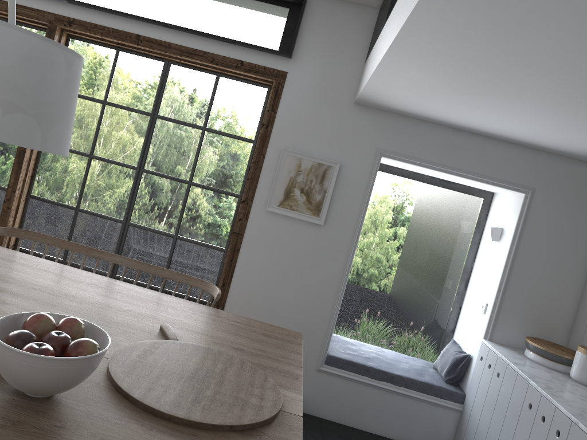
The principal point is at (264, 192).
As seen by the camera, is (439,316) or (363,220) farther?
(439,316)

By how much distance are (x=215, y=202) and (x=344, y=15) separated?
167cm

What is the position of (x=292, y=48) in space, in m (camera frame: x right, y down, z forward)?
(0.20, -1.04, 3.64)

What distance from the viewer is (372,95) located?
326 cm

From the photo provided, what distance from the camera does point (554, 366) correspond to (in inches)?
128

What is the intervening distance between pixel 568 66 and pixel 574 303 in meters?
2.39

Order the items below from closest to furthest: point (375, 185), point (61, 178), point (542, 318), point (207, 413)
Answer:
point (207, 413)
point (542, 318)
point (61, 178)
point (375, 185)

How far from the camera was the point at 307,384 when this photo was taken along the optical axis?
12.3ft

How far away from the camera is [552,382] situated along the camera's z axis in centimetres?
293

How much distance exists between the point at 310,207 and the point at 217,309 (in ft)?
4.33

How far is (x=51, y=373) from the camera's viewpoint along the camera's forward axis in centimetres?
127

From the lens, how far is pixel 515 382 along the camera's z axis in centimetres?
302

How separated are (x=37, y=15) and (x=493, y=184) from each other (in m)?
3.61

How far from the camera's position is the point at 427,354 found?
13.9 ft

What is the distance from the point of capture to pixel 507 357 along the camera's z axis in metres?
3.25

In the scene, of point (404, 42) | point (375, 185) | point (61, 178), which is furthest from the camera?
point (375, 185)

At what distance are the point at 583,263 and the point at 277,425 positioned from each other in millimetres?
2996

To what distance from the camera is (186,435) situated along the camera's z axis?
1.37 metres

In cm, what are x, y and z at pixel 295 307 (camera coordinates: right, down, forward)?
(23, 84, 373)

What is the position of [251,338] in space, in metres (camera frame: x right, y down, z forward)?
(-0.05, 0.66, 2.31)

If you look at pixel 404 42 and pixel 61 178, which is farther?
pixel 61 178

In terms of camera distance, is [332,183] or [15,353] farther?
[332,183]

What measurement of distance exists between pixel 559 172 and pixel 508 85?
1686 mm
